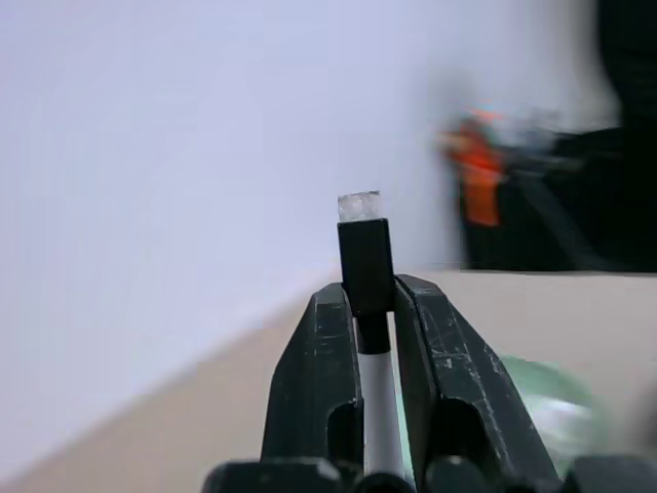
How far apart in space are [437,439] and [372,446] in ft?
0.14

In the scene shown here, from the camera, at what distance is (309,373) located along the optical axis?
66 mm

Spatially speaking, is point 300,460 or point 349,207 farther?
point 349,207

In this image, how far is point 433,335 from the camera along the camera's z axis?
7.2 cm

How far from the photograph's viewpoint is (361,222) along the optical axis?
0.10 metres

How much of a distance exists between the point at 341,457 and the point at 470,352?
0.090 ft

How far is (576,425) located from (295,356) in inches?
14.65

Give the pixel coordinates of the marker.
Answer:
[368, 261]

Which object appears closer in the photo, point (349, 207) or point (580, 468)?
point (580, 468)

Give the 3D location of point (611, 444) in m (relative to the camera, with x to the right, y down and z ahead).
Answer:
(0.228, 0.159, 0.323)

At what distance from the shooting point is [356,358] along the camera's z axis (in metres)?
0.07

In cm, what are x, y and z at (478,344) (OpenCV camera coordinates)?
(2.6, 1.7, 7.1)

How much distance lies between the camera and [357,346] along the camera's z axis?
103 millimetres

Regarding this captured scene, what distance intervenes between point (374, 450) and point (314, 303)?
0.150 feet

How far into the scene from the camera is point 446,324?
0.248 feet

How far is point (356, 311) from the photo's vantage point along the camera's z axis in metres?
0.10

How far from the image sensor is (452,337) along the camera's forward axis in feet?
0.24
